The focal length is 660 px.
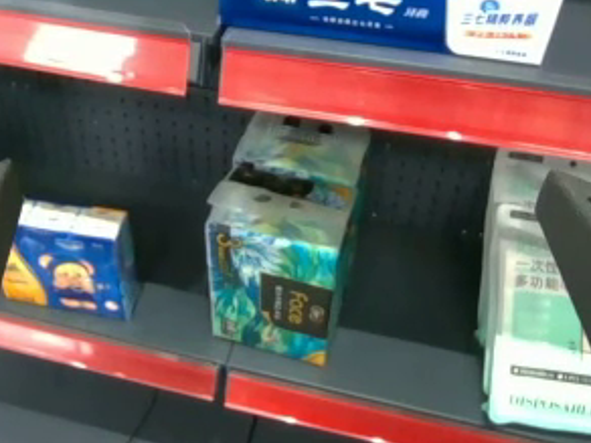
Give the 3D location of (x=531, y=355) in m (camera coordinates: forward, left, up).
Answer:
(0.720, -0.246, -0.141)

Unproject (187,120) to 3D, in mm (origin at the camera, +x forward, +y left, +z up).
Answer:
(868, 144, 133)

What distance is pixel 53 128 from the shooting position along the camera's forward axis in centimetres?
92.3

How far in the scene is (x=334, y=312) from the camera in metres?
0.714

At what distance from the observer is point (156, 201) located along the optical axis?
0.920 metres

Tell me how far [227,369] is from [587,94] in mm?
467

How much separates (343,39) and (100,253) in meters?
0.363

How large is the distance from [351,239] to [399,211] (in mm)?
224

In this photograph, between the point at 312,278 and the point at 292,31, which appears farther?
the point at 312,278

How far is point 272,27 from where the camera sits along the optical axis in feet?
1.579

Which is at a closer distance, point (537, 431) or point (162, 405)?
point (537, 431)

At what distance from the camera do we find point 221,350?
75.1 cm

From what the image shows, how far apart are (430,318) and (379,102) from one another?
425 millimetres

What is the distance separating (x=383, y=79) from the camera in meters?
0.456

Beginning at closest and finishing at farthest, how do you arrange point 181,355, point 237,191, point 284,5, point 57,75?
point 284,5, point 237,191, point 181,355, point 57,75

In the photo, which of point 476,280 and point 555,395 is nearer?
point 555,395

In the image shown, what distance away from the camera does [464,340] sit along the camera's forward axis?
80.1cm

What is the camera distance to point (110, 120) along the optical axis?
894 millimetres

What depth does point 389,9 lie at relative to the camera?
45.9 centimetres

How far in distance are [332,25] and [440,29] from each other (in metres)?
0.073

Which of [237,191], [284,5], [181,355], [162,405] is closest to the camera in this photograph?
[284,5]

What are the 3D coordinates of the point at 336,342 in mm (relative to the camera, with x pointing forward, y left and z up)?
(780, -47, -143)

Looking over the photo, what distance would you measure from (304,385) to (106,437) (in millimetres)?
472
